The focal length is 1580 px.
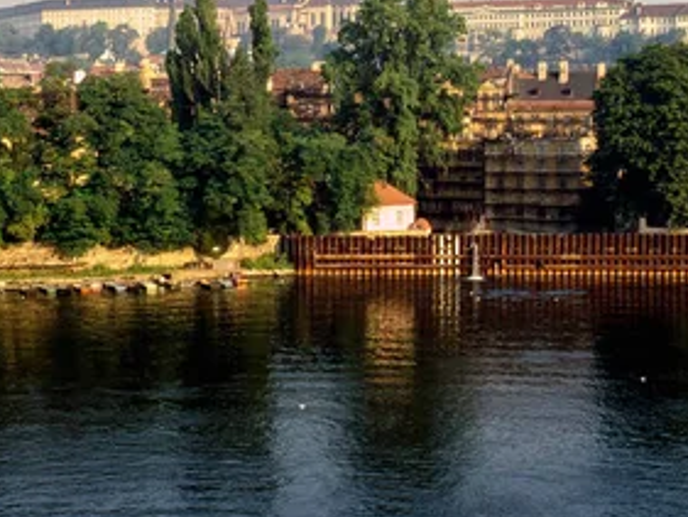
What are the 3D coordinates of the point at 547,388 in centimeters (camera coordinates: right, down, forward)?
(708, 451, 5562)

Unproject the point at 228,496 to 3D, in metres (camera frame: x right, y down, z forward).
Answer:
(-2.97, 6.11, 41.16)

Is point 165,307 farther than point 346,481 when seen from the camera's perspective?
Yes

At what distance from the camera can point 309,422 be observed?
1964 inches

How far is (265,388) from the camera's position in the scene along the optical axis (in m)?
55.6

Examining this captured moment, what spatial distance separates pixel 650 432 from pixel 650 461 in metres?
3.61

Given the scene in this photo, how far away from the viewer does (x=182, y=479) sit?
4266cm

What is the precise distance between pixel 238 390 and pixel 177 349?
30.1 ft

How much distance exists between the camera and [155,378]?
56.7 metres

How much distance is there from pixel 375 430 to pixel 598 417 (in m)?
7.24

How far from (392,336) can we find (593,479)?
25289 millimetres

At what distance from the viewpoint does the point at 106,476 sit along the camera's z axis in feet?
140

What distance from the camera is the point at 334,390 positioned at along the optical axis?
181 feet

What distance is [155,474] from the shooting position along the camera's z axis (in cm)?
4296

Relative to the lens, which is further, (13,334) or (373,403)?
(13,334)

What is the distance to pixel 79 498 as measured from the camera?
40.4 metres

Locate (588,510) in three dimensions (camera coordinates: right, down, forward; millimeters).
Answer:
(6107, 6279, 39990)

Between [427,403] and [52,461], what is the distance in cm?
1429

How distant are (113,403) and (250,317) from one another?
70.8 ft

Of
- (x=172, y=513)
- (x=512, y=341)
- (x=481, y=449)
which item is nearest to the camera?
(x=172, y=513)

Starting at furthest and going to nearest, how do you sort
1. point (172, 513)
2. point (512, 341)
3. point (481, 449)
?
point (512, 341), point (481, 449), point (172, 513)

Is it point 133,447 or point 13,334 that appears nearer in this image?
point 133,447

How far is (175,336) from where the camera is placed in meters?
66.8
